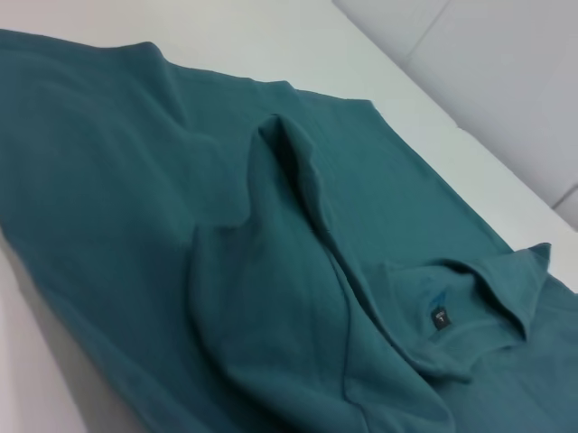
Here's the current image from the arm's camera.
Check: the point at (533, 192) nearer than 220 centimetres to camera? Yes.
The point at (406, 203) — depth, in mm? Approx. 551 millimetres.
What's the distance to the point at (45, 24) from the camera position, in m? Approx. 0.427 metres.
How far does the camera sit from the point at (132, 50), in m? Approx. 0.456 metres.
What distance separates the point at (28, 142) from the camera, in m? Approx. 0.314 metres.
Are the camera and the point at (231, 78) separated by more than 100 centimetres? No.
